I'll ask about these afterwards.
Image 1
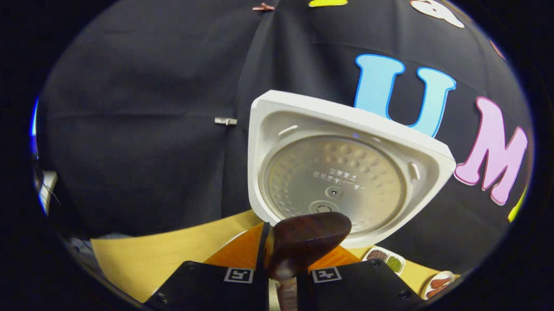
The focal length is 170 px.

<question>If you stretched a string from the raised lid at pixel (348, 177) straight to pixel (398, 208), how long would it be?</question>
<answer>I'd say 82 millimeters.</answer>
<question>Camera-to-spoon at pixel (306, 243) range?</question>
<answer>Roughly 62 millimeters from the viewpoint.</answer>
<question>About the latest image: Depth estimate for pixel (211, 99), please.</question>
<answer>Depth: 672 millimeters.</answer>
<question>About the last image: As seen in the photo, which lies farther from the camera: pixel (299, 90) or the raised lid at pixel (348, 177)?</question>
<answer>That would be pixel (299, 90).</answer>
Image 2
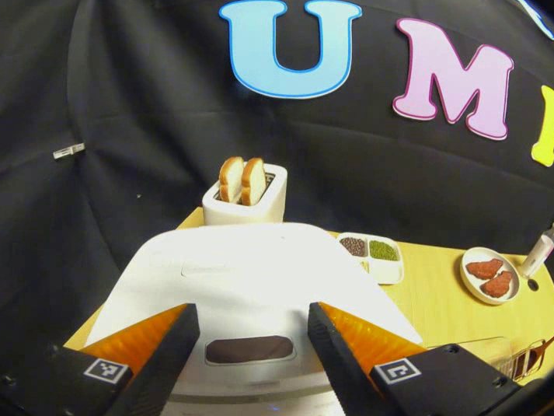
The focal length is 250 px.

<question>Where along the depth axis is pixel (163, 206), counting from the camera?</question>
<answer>Depth: 731 millimeters.</answer>
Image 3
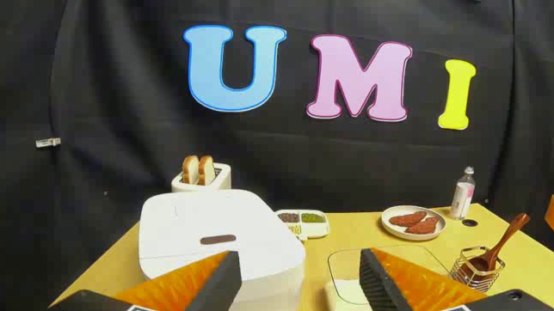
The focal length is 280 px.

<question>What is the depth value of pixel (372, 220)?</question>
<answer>Around 787 millimeters.</answer>
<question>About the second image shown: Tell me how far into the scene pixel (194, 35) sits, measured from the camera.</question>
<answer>It's 452 millimeters away.</answer>
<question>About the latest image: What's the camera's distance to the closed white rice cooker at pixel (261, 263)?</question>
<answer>Roughly 324 millimeters.</answer>
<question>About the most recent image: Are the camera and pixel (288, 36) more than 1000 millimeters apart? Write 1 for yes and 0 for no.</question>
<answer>0</answer>
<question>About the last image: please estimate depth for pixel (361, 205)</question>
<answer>I'd estimate 904 millimeters.</answer>
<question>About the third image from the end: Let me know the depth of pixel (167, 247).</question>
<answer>The depth is 258 millimeters.</answer>
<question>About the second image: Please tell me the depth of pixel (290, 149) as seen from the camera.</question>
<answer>Depth: 587 millimeters.</answer>
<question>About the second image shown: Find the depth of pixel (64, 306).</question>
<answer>Somewhere near 553 millimeters.</answer>
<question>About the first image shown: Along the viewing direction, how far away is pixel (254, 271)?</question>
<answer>Its depth is about 72 millimeters.</answer>
